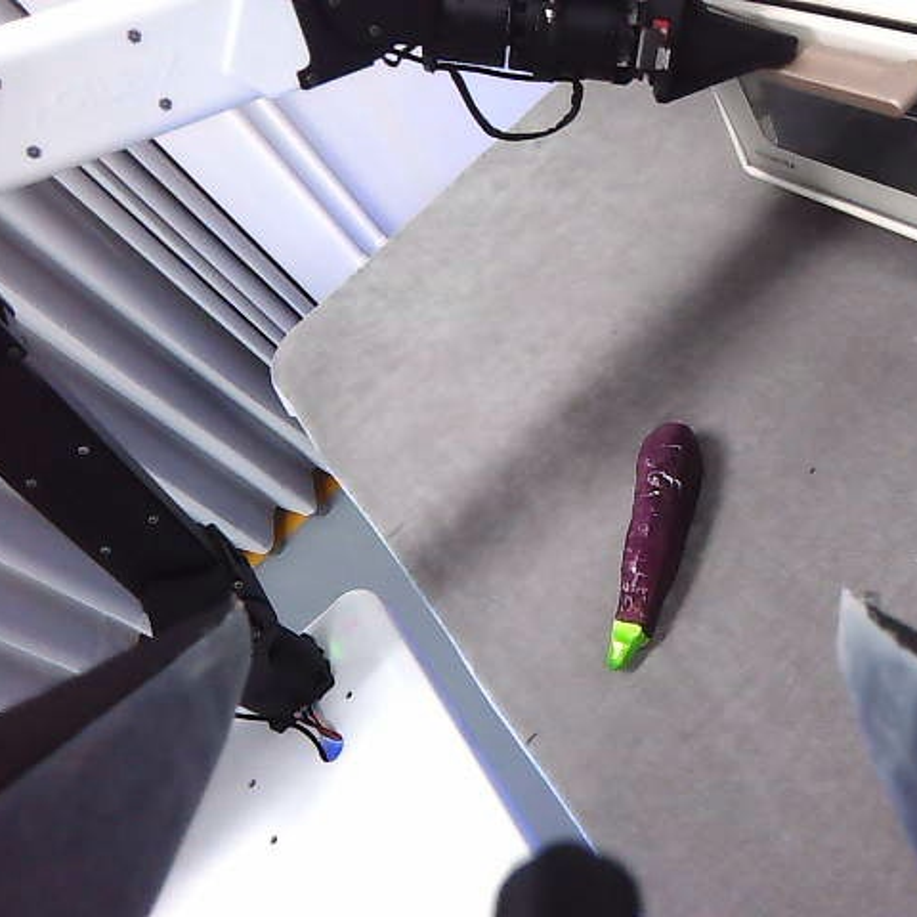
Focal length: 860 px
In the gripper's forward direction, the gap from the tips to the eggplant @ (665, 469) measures 40 cm.
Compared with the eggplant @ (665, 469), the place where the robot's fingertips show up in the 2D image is lower.
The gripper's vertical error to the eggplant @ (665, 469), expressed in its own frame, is 14 cm down.
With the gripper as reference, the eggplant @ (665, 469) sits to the right.
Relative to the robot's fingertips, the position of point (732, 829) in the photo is lower.
